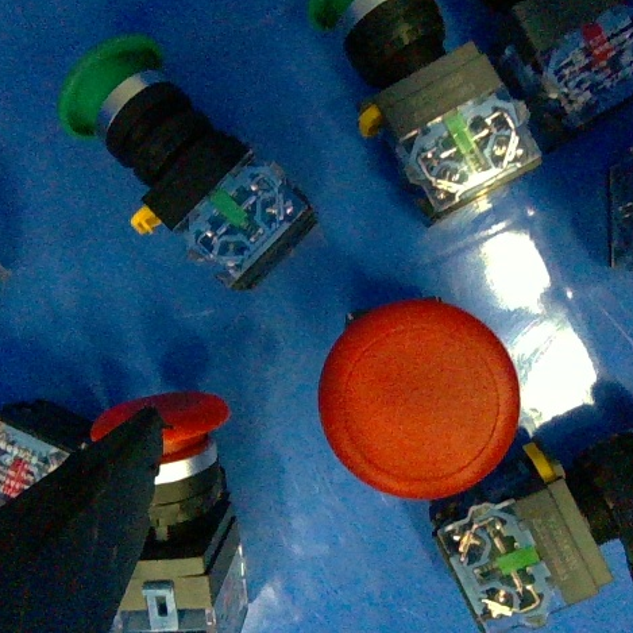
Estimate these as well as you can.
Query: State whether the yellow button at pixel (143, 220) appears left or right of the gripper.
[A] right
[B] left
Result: B
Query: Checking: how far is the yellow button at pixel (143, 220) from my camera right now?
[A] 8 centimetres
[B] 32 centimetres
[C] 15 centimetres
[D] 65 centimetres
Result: C
